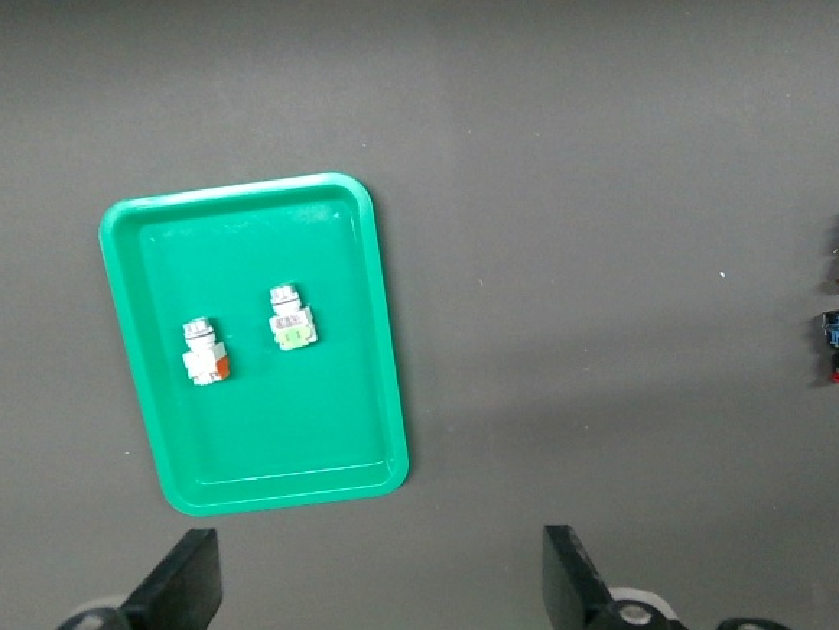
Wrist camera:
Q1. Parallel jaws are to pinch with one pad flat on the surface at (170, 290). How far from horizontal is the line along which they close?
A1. 90°.

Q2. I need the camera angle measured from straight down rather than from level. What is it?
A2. 9°.

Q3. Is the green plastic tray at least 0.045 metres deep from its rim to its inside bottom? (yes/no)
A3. No.

